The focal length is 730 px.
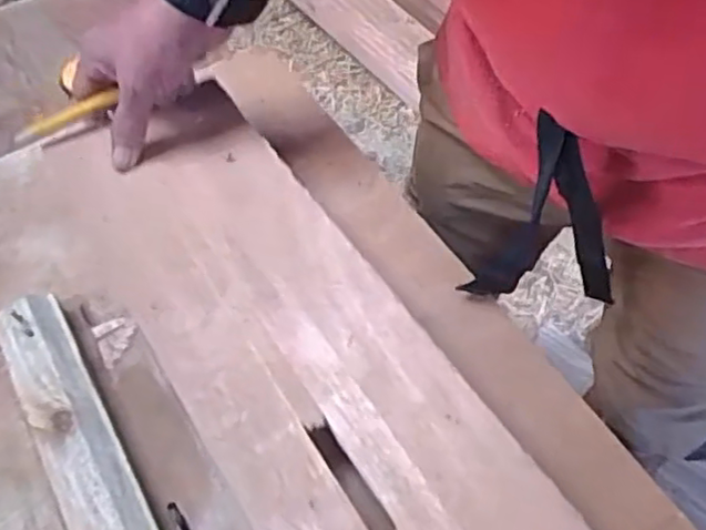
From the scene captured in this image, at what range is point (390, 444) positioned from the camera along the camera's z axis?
41.0 cm

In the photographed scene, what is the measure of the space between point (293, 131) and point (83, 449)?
0.31 metres

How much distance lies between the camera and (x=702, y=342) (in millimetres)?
554

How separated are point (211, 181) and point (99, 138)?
96mm

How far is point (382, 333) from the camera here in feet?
1.49

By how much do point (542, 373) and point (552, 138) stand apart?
16.6cm

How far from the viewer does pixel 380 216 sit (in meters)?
0.58

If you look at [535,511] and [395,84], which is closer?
[535,511]

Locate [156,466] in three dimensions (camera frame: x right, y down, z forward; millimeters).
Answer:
(-123, 126, 454)

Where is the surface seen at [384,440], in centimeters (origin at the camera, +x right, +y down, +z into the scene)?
(1.7, 9.9, 41.1)

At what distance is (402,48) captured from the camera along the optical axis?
162.0cm

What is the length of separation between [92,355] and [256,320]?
0.408 feet

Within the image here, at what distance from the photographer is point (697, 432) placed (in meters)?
0.65

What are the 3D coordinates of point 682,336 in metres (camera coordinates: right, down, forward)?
(0.254, 0.055, 0.563)

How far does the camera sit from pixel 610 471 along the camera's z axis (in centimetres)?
46.7

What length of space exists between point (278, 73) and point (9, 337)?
1.121 ft

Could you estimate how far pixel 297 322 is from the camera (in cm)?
46.3

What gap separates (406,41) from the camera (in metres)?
1.62

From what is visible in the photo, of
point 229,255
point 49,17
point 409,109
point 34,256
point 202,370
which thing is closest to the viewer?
point 202,370

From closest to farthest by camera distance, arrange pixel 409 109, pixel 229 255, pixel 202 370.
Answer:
pixel 202 370 → pixel 229 255 → pixel 409 109

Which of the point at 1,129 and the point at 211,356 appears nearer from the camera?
the point at 211,356

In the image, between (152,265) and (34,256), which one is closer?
(152,265)

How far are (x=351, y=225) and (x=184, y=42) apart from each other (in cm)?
18.0
